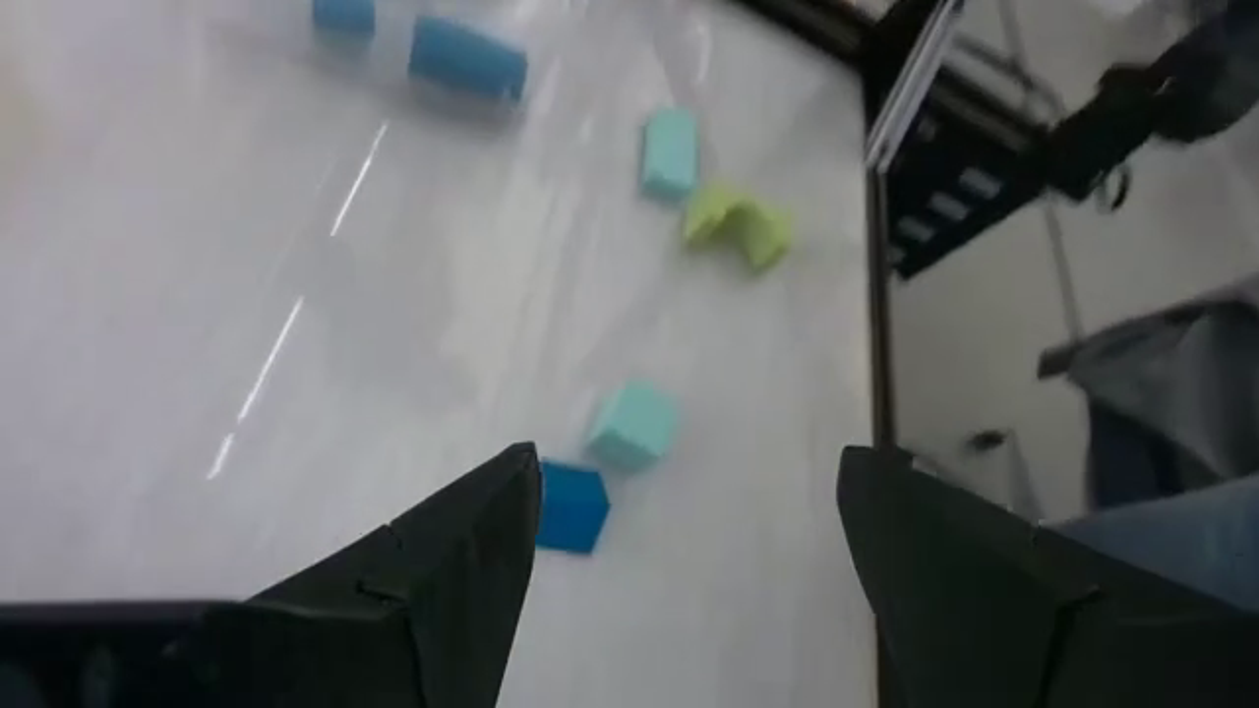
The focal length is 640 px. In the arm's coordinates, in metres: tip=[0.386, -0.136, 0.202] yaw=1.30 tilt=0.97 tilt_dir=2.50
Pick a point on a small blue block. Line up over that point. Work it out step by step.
Small blue block: pixel (575, 494)
Where the gripper would land: (445, 615)
Gap right in the picture ≈ 0.044 m
Gap up in the picture ≈ 0.051 m
Picture right, in the arm's axes = (cos(yaw), sin(yaw)) = (cos(1.30), sin(1.30)) = (0.267, 0.964)
Picture up, in the arm's axes = (-sin(yaw), cos(yaw)) = (-0.964, 0.267)
Move = gap right × picture right + gap up × picture up = 0.044 × (0.267, 0.964) + 0.051 × (-0.964, 0.267) = (-0.037, 0.056) m
Target = tip + move = (0.386, -0.136) + (-0.037, 0.056) = (0.349, -0.080) m
Length of the move = √((-0.037)² + 0.056²) = 0.067 m
Already lined up (within 0.02 m)? 0.067 ≥ 0.02, so no
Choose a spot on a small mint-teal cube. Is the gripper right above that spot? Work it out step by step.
Small mint-teal cube: pixel (636, 421)
Where the gripper would land: (445, 615)
Gap right in the picture ≈ 0.065 m
Gap up in the picture ≈ 0.083 m
Picture right, in the arm's axes = (cos(yaw), sin(yaw)) = (cos(1.30), sin(1.30)) = (0.267, 0.964)
Picture up, in the arm's axes = (-sin(yaw), cos(yaw)) = (-0.964, 0.267)
Move = gap right × picture right + gap up × picture up = 0.065 × (0.267, 0.964) + 0.083 × (-0.964, 0.267) = (-0.063, 0.085) m
Target = tip + move = (0.386, -0.136) + (-0.063, 0.085) = (0.323, -0.051) m
Length of the move = √((-0.063)² + 0.085²) = 0.106 m
Lined up (within 0.02 m)? 0.106 ≥ 0.02, so no
